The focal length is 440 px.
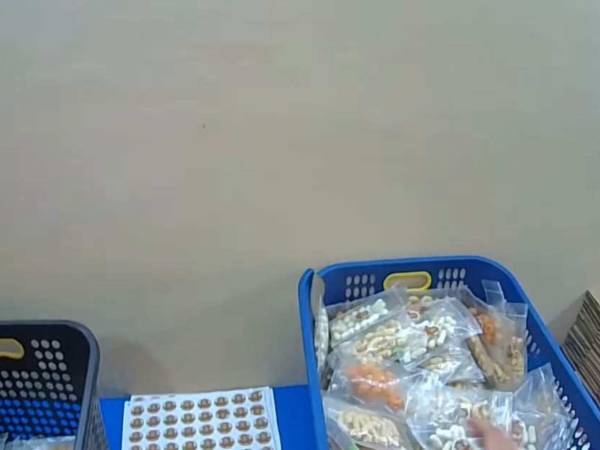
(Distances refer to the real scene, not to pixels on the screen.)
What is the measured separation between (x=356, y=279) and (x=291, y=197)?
0.206m

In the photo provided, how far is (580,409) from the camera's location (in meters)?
0.549

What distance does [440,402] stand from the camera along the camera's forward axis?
0.644 m

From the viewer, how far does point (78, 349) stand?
632 millimetres

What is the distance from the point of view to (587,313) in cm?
101.8

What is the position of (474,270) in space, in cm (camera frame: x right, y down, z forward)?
(37.4, 8.7, 88.4)

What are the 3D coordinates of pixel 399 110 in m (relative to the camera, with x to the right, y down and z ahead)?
(0.193, -0.227, 0.825)

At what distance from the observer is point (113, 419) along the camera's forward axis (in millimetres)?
851

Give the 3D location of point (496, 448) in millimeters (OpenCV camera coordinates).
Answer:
(212, 224, 383)

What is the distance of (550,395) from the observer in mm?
610

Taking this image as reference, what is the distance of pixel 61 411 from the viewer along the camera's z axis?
2.210 ft

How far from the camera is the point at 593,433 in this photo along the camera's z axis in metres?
0.495

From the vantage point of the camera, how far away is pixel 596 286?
1.016 meters
